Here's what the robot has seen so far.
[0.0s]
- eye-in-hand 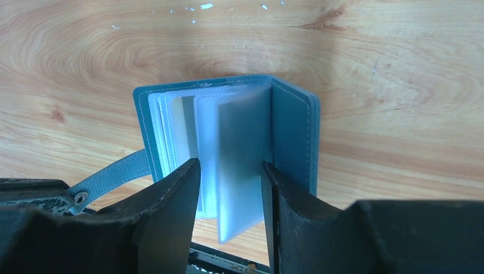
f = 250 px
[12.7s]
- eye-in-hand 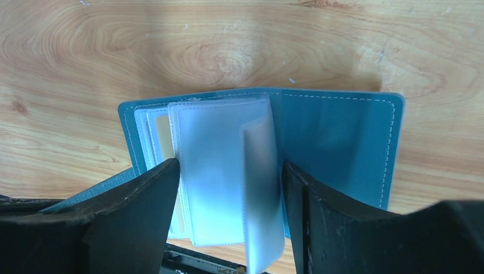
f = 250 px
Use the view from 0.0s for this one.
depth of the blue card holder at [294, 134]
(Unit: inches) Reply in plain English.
I'd say 4.7 in.
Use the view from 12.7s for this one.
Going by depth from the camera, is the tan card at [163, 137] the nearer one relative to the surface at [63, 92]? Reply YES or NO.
YES.
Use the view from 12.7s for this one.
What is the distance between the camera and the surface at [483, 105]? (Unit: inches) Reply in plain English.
Looks like 4.6 in.
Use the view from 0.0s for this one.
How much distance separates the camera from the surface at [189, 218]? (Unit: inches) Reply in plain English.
4.7 in, roughly.
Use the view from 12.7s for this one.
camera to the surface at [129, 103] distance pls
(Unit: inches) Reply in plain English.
It's roughly 5.5 in from the lens.
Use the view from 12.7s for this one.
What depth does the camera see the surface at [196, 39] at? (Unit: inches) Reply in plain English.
Roughly 5.8 in.
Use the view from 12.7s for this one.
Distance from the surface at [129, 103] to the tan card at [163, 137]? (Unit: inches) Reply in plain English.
Roughly 1.1 in in a straight line.
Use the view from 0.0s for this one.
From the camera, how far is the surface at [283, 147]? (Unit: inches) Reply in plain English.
It's about 5.3 in away.
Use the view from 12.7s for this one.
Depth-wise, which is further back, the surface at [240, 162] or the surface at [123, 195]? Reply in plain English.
the surface at [240, 162]
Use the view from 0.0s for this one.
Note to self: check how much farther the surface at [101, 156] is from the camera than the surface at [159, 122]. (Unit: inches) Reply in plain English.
3.7 in more distance.
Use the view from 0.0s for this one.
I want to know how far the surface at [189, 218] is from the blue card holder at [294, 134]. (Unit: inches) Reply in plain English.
Looks like 2.6 in.
